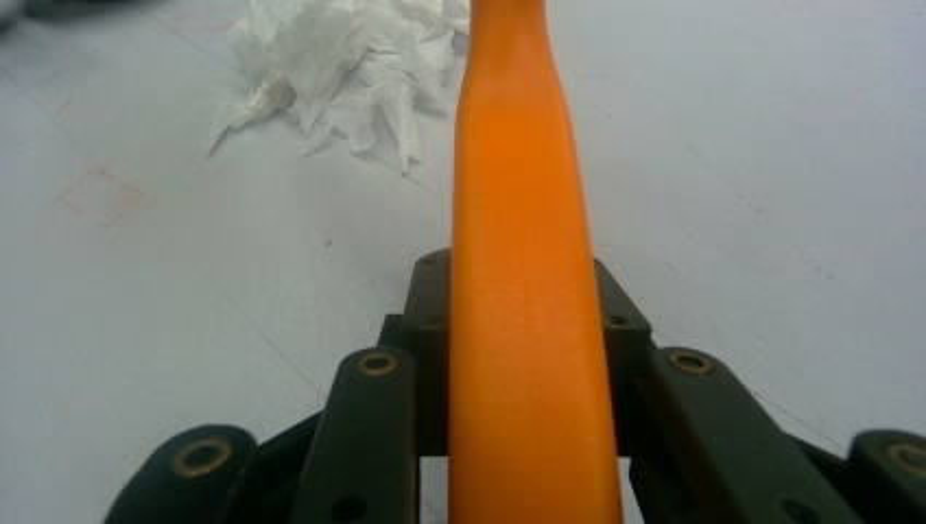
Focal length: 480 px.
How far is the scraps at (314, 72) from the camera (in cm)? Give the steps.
Actual size ≈ 10.8 cm
Edge pixels: (239, 63), (443, 88)
Size in pixels = sqrt((443 - 239)^2 + (88 - 63)^2) = 206 px
Depth = focal length * actual size / size in pixels = 480 * 10.8 / 206 = 25.2 cm
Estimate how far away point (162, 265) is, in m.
0.209
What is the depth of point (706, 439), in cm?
5.8
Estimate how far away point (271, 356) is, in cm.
17.9
